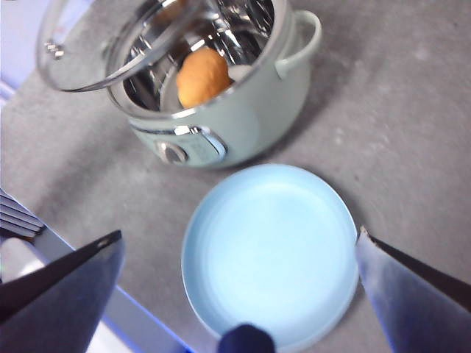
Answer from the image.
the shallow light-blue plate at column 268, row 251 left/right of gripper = Right
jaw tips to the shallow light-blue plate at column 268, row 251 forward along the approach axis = 20.7cm
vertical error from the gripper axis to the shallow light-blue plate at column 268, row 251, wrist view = Down: 14.6cm
